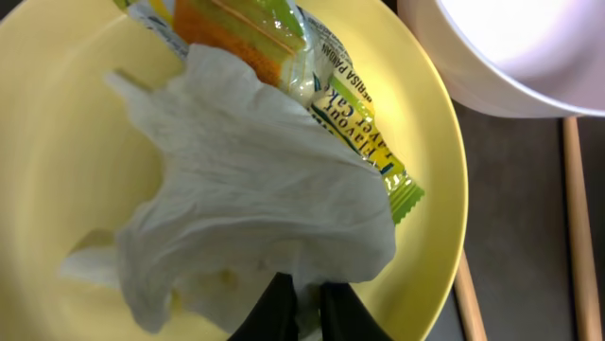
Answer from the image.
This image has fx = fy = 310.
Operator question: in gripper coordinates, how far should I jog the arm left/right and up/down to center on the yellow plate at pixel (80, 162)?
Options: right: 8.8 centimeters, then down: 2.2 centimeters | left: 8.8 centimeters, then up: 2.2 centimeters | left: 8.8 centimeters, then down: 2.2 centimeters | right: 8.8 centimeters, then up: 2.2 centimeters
left: 8.8 centimeters, then up: 2.2 centimeters
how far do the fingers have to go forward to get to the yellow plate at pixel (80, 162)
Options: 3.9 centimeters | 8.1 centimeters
3.9 centimeters
